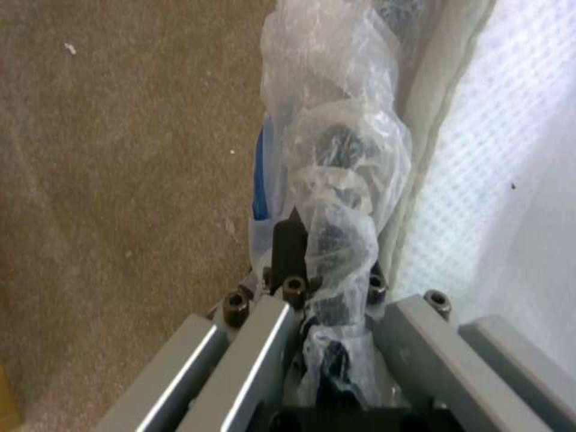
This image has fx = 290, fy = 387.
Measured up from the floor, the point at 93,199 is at 0 centimetres.
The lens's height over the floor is 36 centimetres.
